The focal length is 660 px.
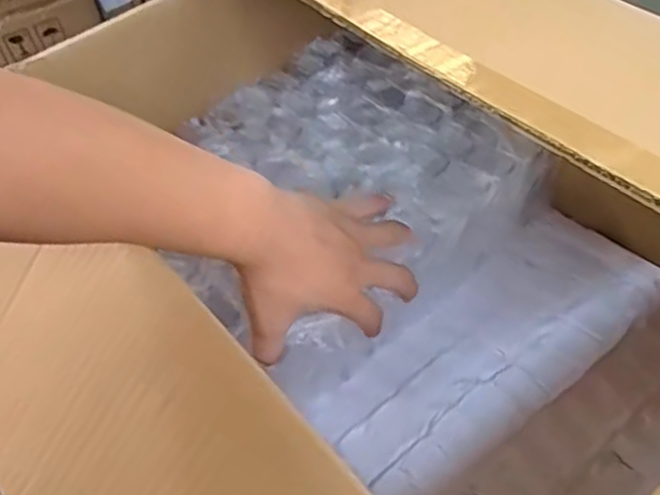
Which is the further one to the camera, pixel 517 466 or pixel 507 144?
pixel 507 144

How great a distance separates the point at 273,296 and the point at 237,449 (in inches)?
5.31

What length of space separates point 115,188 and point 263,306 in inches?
5.54

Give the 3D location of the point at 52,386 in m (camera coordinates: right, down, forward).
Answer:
(-0.162, 0.081, 0.384)

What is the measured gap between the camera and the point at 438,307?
1.894 feet

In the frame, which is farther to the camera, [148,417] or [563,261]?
[563,261]

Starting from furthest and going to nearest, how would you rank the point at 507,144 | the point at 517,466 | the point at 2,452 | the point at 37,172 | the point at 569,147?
1. the point at 507,144
2. the point at 517,466
3. the point at 2,452
4. the point at 569,147
5. the point at 37,172

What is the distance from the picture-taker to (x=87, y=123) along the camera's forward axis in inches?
11.66

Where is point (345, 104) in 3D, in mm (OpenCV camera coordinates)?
(15, -132, 606)

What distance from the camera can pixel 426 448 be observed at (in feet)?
1.556

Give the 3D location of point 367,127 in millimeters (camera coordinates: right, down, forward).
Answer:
(33, -107, 587)

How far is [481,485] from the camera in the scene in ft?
1.515

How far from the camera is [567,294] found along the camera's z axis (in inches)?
22.11

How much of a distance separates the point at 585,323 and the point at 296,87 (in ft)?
1.099

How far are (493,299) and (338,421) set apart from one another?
0.175m

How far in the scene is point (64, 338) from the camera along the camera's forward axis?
0.388 metres

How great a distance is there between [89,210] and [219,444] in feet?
0.415

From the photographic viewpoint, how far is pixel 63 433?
0.374 m

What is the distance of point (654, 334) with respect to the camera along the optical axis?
0.521m

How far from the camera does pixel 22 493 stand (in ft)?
1.269

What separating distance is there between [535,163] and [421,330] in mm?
171

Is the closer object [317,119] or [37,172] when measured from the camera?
[37,172]

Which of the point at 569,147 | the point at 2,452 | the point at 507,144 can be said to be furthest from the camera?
the point at 507,144
